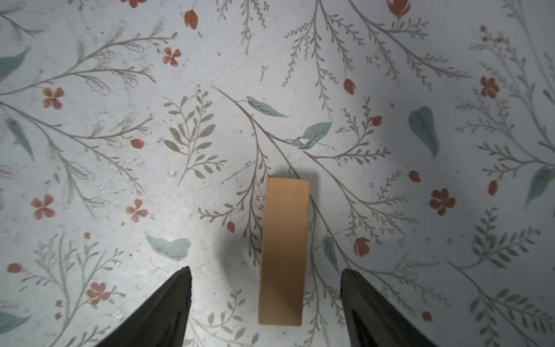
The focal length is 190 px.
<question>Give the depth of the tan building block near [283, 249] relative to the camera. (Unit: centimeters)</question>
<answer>10.4cm.</answer>
